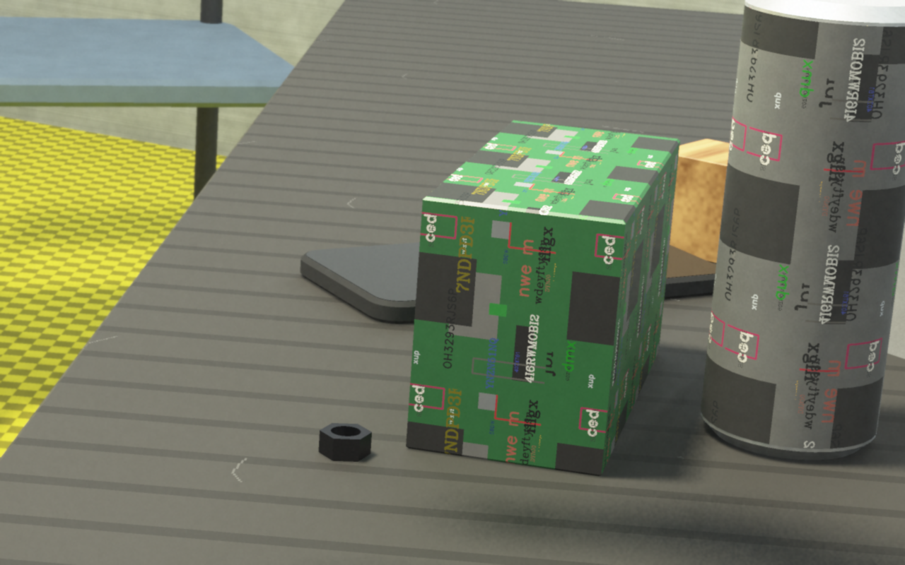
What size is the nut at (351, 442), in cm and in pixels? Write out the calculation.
Real size ≈ 1.4 cm
Endpoints: (318, 441), (370, 443)
Apparent size = √((370 − 318)² + (443 − 441)²) = 52 px
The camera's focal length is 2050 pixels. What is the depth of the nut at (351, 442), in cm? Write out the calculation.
Distance from the camera = focal length × real size ÷ apparent size = 2050 × 1.4 ÷ 52 = 55.2 cm
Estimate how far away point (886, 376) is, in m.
0.69
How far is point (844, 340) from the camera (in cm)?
58.9
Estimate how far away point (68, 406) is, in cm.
60.2
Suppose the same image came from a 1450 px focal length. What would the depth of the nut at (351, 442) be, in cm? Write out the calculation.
Distance from the camera = focal length × real size ÷ apparent size = 1450 × 1.4 ÷ 52 = 39.0 cm
